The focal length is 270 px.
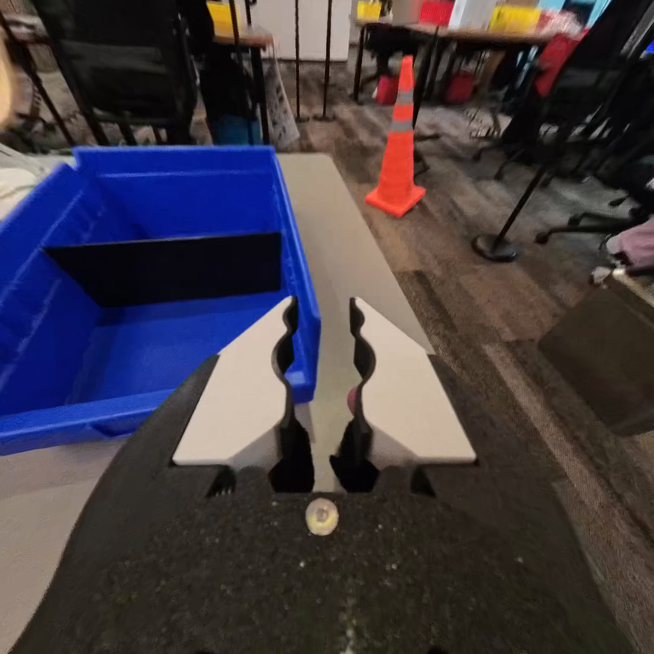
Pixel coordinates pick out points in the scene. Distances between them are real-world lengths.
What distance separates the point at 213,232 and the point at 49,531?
33.7 centimetres

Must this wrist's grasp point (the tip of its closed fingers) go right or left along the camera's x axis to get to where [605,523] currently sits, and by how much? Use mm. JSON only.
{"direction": "right", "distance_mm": 779}

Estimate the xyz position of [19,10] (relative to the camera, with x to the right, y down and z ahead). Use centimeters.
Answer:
(-293.2, -301.3, 261.4)

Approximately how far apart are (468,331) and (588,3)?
18.184 feet

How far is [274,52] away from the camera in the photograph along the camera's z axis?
1.738m

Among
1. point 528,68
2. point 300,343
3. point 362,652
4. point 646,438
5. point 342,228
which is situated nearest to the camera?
point 362,652

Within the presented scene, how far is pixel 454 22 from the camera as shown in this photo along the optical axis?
175.9 centimetres

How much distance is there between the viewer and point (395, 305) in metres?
0.316

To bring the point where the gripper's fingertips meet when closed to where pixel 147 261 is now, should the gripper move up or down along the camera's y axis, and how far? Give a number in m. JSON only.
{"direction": "up", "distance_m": 0.045}

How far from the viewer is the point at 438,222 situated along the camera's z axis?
175.4cm

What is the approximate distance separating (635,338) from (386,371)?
119.0 centimetres

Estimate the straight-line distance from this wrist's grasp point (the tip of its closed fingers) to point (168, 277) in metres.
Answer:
0.196

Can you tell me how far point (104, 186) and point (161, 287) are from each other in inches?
6.09

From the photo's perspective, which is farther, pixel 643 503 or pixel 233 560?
pixel 643 503

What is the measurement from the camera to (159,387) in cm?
23.4

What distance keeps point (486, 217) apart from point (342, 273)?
1.922 metres

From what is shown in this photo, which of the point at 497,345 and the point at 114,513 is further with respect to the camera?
the point at 497,345

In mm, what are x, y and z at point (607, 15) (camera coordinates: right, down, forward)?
(1536, -1704, 1502)

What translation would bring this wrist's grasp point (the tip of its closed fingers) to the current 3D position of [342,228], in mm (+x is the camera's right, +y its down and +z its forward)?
(24, -133, 260)

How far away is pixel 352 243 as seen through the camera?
389 millimetres

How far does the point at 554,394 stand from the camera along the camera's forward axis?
101.6cm

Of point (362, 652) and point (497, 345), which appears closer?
point (362, 652)

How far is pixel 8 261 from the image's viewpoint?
19.7 centimetres

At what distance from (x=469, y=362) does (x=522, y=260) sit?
0.867 meters

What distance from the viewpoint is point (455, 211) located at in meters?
1.863

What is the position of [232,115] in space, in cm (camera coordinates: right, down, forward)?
(-66.2, -147.5, 191.5)

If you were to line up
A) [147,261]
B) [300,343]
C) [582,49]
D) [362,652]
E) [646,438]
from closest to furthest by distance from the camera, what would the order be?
[362,652]
[300,343]
[147,261]
[646,438]
[582,49]
